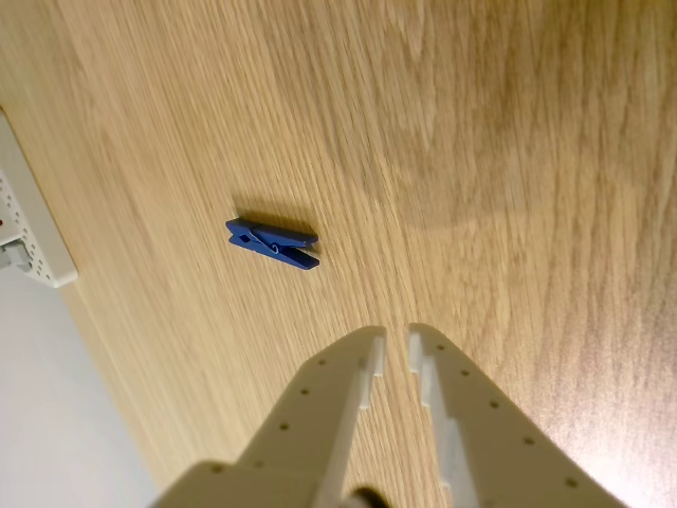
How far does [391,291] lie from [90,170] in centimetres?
21.1

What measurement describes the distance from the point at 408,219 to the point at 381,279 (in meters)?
0.03

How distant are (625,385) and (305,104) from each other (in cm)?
12.5

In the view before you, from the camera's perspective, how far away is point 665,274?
0.288ft

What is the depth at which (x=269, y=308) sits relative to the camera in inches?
8.17

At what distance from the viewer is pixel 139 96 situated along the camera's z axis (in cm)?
20.2

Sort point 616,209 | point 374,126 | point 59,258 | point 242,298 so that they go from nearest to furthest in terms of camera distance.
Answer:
point 616,209
point 374,126
point 242,298
point 59,258

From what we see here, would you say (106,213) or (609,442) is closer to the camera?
(609,442)

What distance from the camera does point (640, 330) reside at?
0.319 ft

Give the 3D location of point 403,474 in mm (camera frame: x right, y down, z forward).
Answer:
(34, 107, 198)

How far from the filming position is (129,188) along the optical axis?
24.4cm

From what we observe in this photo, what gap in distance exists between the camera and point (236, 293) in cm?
22.1

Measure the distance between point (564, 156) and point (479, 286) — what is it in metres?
0.05

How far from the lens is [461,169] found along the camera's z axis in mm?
117

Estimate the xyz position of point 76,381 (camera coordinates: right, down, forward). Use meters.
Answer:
(-0.282, 0.158, 0.462)

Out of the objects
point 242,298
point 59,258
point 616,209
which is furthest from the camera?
point 59,258

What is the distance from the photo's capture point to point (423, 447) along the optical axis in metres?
0.18

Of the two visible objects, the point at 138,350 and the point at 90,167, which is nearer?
the point at 90,167

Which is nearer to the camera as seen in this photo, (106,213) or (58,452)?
(106,213)

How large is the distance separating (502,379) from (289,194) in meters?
0.09

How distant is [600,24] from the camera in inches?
3.03

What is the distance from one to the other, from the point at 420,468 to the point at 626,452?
0.10m

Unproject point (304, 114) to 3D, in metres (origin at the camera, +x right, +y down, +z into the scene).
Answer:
(-0.008, -0.038, 0.145)
